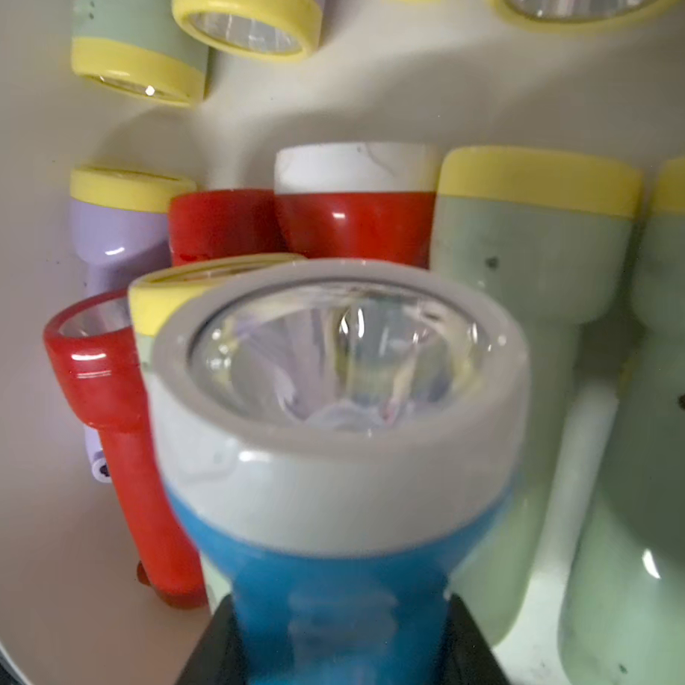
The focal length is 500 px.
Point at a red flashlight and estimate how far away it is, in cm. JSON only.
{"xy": [88, 334], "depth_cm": 16.5}
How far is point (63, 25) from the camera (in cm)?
18.3
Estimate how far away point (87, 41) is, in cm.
17.0
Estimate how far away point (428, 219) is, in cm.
12.9
